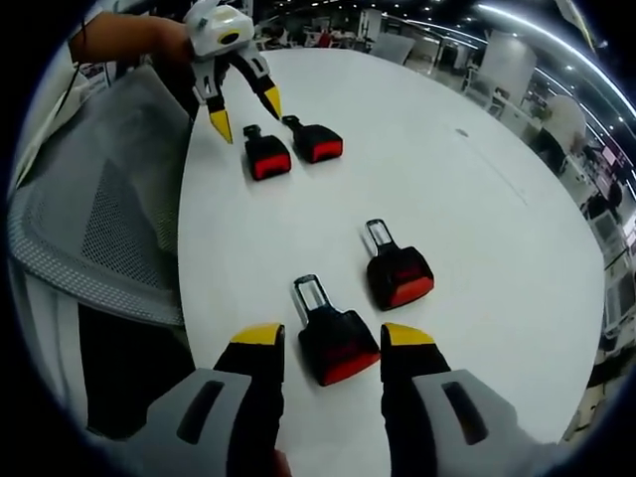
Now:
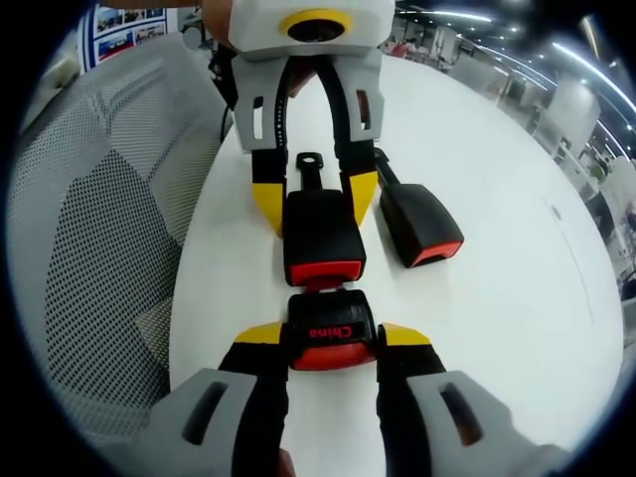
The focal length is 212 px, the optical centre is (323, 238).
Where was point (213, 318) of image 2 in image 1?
[201, 211]
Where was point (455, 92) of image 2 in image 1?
[367, 66]
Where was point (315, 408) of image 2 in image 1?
[264, 237]
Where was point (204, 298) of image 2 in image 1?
[194, 205]
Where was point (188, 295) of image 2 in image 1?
[184, 207]
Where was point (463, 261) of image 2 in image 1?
[352, 159]
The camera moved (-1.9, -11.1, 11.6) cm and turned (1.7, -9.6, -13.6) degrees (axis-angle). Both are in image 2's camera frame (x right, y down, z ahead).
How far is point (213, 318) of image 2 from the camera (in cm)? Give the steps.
Same point in image 1: (201, 211)
Lens distortion: too large to triangulate
Depth by eye ≈ 12.8 cm
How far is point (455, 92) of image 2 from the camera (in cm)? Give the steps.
Same point in image 1: (367, 66)
Lens distortion: too large to triangulate
Depth by eye ≈ 52.9 cm
